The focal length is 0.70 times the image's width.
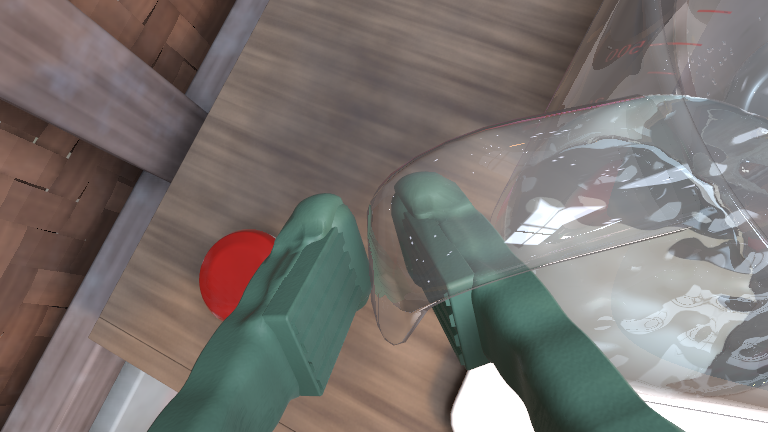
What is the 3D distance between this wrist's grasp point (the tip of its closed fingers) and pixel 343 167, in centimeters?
27.9

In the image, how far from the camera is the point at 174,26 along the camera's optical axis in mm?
497

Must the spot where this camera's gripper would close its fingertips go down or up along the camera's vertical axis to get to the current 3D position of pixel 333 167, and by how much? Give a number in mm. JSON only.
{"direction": "up", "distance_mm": 41}

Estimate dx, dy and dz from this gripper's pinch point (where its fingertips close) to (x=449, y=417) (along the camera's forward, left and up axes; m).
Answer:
(0.220, -0.043, -0.127)

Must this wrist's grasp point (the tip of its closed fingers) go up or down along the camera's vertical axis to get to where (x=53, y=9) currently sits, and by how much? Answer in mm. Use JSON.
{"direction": "up", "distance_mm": 125}

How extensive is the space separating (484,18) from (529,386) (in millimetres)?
383

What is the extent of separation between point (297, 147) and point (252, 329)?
13.12 inches

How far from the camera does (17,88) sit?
317 mm

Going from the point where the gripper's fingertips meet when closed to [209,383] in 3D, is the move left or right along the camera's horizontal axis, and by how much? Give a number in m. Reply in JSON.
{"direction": "left", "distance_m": 0.029}

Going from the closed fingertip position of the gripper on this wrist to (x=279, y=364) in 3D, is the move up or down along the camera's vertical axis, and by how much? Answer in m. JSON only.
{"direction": "down", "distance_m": 0.024}

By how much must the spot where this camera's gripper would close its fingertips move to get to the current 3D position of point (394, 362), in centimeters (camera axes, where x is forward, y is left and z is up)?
(23.4, -0.8, -9.5)

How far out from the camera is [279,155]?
423 millimetres

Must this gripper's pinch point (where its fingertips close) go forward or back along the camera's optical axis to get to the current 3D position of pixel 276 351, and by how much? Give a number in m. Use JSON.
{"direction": "back", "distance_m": 0.034}

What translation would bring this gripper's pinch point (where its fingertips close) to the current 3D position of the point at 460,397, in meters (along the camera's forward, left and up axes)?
(0.204, -0.048, -0.109)

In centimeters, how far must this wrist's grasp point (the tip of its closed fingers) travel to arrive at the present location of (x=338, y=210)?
1.6

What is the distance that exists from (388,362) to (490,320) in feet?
0.960

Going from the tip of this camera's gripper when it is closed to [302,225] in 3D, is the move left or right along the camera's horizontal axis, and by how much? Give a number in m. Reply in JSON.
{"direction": "left", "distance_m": 0.018}

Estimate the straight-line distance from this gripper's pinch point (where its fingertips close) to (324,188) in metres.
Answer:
0.278

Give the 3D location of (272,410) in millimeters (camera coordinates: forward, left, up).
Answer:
(100, 20, -35)

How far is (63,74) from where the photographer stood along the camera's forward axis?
1.116 ft
